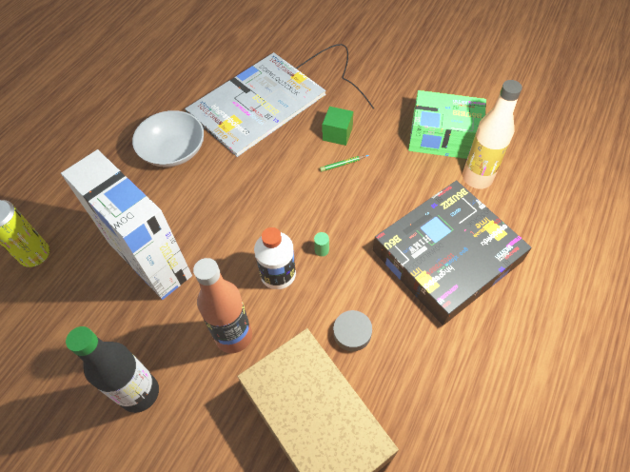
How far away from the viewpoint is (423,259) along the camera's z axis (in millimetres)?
883

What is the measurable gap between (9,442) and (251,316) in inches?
15.24

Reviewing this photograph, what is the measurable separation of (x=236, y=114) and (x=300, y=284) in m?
0.404

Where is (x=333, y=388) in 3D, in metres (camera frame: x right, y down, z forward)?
(0.026, 0.213, 0.757)

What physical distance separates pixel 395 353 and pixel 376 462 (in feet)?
0.625

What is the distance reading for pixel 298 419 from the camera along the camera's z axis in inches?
29.01

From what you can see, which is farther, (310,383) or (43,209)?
(43,209)

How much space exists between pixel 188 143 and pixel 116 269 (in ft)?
0.963

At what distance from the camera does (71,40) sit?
1.254 m

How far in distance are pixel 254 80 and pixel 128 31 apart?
13.80 inches

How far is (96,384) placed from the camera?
0.699 meters

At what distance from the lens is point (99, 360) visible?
2.188 ft

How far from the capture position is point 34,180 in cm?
104.8

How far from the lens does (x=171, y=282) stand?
0.898 metres

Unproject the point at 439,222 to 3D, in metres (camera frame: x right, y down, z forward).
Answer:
(0.213, -0.024, 0.920)

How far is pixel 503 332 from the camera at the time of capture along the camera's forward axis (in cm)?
86.7

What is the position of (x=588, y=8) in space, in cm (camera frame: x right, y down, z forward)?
(66.7, -55.6, 128.5)

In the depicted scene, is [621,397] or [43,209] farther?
[43,209]

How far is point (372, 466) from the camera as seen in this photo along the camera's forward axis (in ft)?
2.308

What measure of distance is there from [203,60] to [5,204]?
0.545 meters
